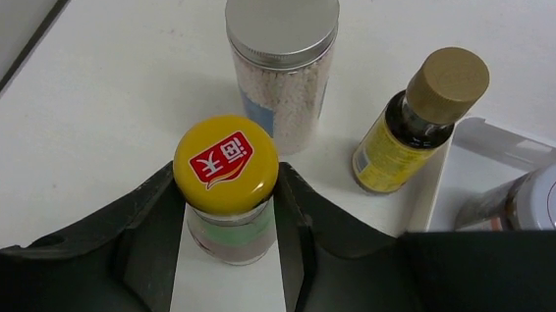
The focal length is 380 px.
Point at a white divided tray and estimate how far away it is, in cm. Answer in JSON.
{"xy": [485, 156], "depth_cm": 29.9}
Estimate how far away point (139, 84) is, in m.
0.36
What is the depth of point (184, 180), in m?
0.12
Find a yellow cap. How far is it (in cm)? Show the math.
Location: (225, 166)
Opposite edges: (173, 170), (277, 160)
Apparent size = sqrt((277 - 173)^2 + (170 - 160)^2) = 104 px
Actual size: about 3.3 cm
Distance from the camera = focal length * actual size / apparent size = 380 * 3.3 / 104 = 12.1 cm
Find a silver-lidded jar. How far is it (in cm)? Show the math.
Location: (282, 12)
Opposite edges: (232, 48), (329, 66)
Apparent size = sqrt((329 - 232)^2 + (66 - 48)^2) = 99 px
Actual size: about 5.4 cm
Distance from the camera = focal length * actual size / apparent size = 380 * 5.4 / 99 = 20.7 cm
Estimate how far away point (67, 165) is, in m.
0.33
